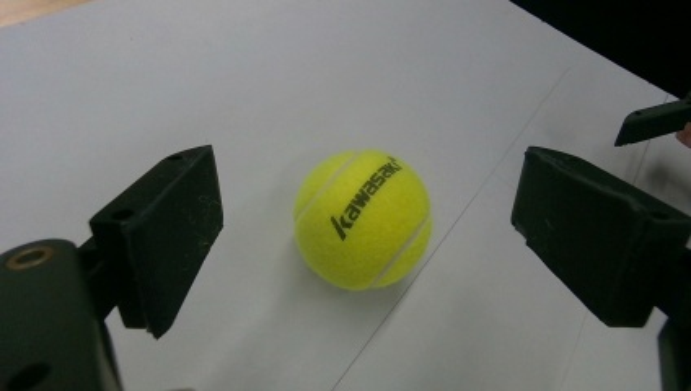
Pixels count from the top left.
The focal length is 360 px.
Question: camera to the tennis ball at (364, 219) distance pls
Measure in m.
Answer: 0.14 metres.

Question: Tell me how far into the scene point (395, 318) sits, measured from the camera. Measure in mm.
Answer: 184 millimetres.

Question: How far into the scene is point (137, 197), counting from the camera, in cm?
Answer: 7 centimetres.

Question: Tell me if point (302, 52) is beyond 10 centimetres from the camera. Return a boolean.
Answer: True

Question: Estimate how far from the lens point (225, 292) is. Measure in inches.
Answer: 7 inches.

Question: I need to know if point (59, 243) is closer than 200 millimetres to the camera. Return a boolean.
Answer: True

